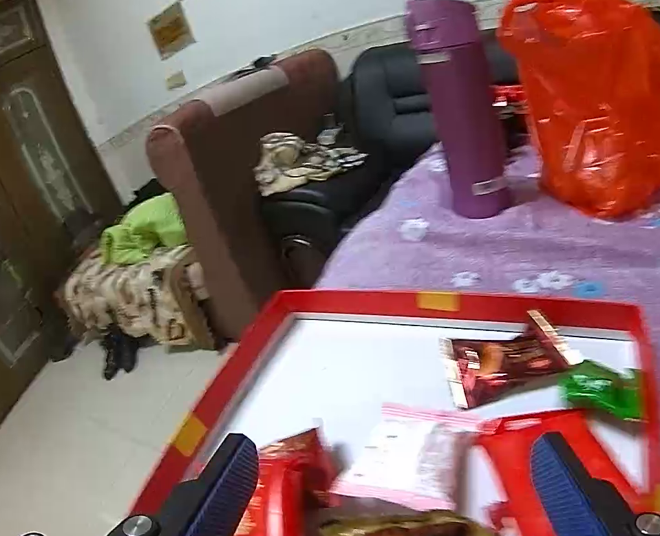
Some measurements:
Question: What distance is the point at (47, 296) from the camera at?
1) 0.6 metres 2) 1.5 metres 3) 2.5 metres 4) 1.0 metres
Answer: 3

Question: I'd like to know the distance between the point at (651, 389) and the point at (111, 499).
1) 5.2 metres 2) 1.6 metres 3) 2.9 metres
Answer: 2

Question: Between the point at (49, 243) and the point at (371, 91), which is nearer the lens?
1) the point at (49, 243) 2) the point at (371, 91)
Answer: 2

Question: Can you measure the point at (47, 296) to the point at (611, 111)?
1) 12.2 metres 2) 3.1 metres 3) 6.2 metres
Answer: 2

